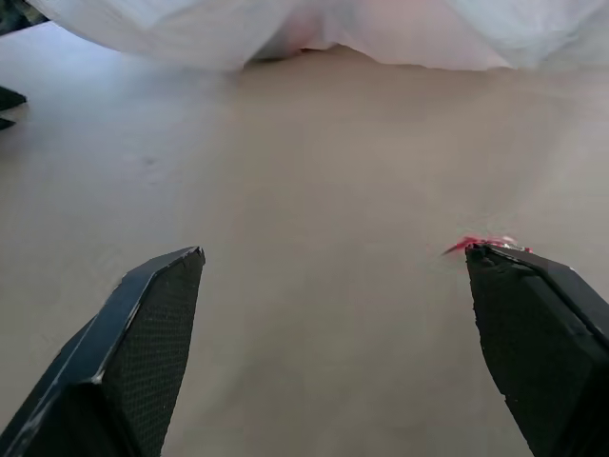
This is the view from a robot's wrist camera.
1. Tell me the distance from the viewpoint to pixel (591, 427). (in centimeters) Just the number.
5.9
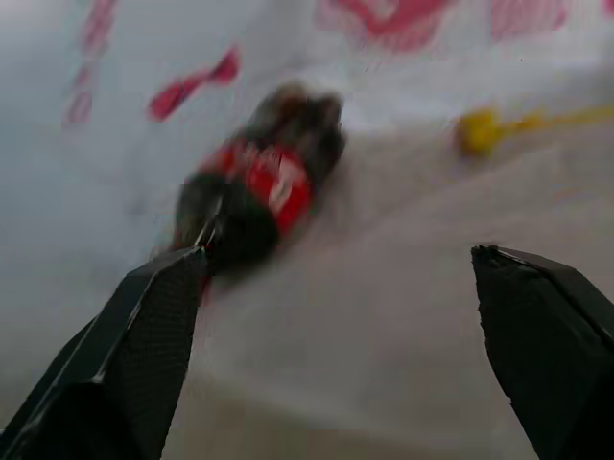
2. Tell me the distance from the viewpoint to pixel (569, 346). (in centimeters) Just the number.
6.4
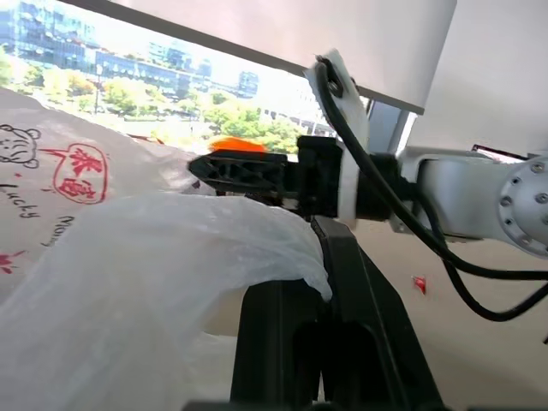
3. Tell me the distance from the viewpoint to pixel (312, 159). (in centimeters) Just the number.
22.7
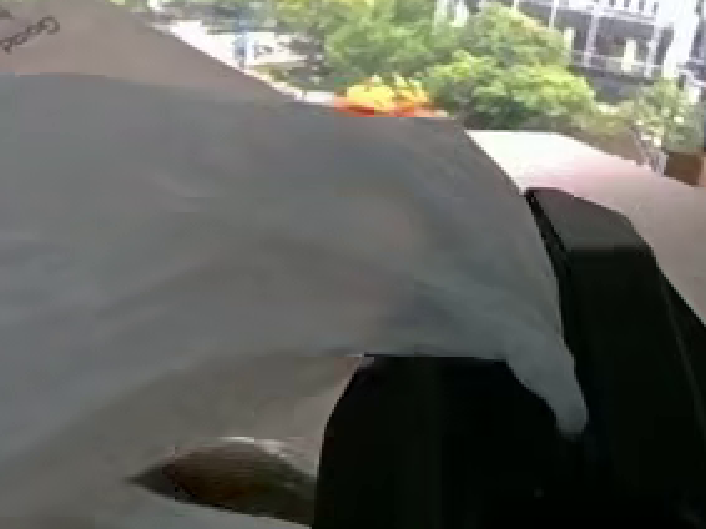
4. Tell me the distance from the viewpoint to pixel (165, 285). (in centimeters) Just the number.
7.7
